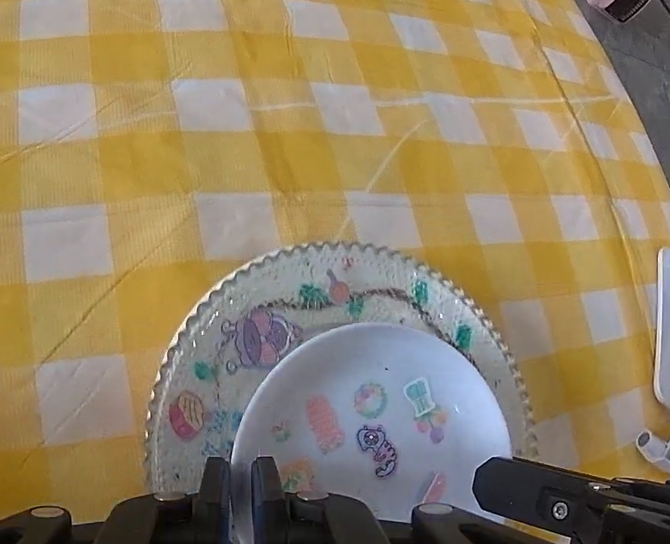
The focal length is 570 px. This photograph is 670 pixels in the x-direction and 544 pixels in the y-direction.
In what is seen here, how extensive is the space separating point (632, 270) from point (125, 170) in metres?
0.283

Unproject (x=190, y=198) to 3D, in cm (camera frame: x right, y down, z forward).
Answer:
(-5.4, -2.9, 20.8)

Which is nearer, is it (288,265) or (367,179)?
(288,265)

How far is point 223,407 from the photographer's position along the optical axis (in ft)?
0.558

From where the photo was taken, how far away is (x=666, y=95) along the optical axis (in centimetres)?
139.9

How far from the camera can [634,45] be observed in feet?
4.656

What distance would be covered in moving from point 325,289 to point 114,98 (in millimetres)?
116

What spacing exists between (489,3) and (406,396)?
292mm

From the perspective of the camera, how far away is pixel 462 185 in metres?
0.269

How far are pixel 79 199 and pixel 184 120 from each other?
0.184ft

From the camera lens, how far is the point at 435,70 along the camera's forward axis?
0.963ft

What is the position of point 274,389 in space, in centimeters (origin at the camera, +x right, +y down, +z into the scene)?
(-1.8, 3.5, 16.6)

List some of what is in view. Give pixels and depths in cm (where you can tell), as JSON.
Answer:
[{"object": "beaded glass plate", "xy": [290, 301]}, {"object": "checked cloth", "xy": [17, 135], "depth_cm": 18.9}]

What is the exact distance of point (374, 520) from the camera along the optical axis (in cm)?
9.4

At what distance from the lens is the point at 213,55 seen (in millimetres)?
237

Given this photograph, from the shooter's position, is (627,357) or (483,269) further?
(627,357)

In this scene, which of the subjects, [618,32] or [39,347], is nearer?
[39,347]

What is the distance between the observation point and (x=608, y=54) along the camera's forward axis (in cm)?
129.5
